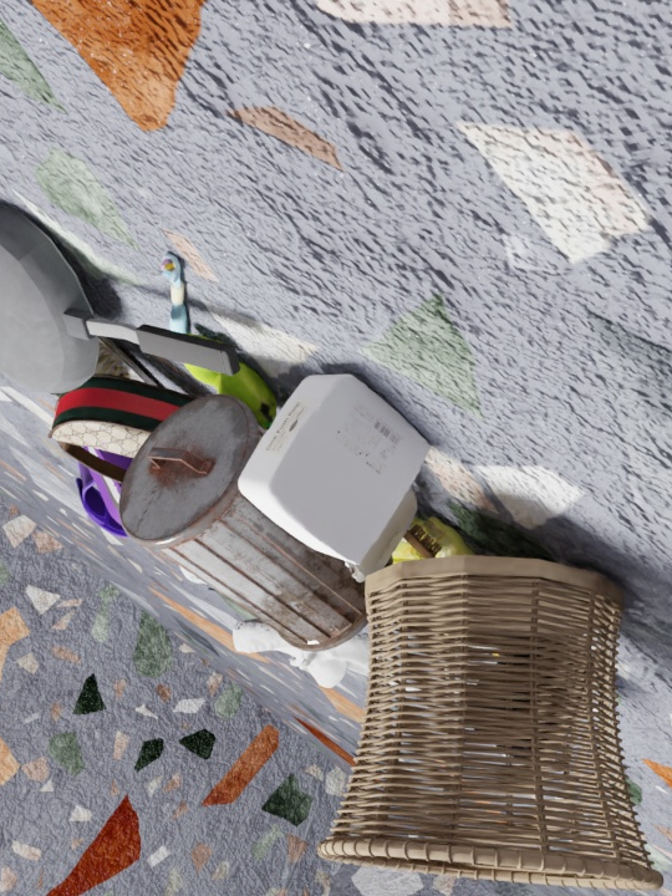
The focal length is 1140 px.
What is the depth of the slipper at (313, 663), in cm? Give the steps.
Edge pixels: (233, 648), (370, 661)
Real span across the view ≈ 15.2 cm
Apparent span = √((370 - 233)² + (661 - 648)²) = 138 px
Distance = focal length × real span / apparent span = 1140 × 15.2 / 138 = 125.6 cm
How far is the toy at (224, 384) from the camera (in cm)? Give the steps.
Edge pixels: (184, 365), (270, 424)
Real span across the view ≈ 8.4 cm
Apparent span = √((270 - 184)² + (424 - 365)²) = 104 px
Distance = focal length × real span / apparent span = 1140 × 8.4 / 104 = 92.1 cm
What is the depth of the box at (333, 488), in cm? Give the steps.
Edge pixels: (270, 425), (412, 524)
Real span across the view ≈ 12.4 cm
Apparent span = √((412 - 270)² + (524 - 425)²) = 173 px
Distance = focal length × real span / apparent span = 1140 × 12.4 / 173 = 81.7 cm
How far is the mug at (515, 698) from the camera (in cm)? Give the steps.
Edge pixels: (461, 702), (586, 701)
Real span across the view ≈ 11.0 cm
Apparent span = √((586 - 461)² + (702 - 701)²) = 125 px
Distance = focal length × real span / apparent span = 1140 × 11.0 / 125 = 100.3 cm
